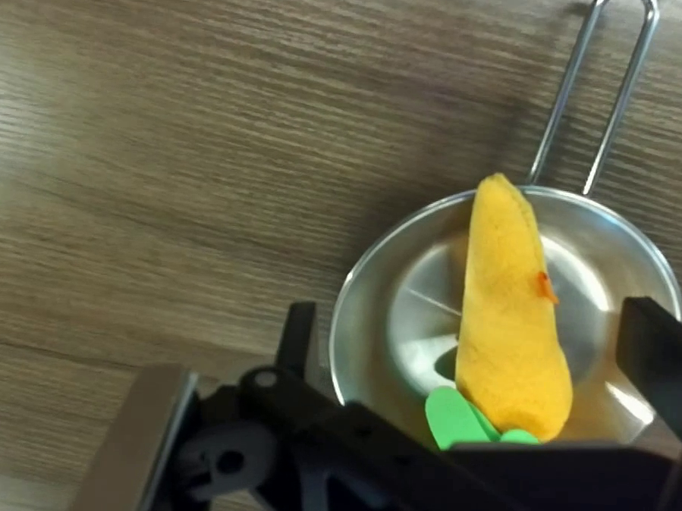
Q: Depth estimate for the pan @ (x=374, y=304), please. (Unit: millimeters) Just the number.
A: 233
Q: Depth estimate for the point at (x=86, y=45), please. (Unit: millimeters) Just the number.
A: 230
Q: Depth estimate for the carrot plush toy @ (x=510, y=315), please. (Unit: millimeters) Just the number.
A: 198
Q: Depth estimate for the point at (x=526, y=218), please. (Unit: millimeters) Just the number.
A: 194
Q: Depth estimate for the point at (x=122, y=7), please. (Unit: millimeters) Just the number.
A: 223
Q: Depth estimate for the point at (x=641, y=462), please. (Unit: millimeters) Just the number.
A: 91
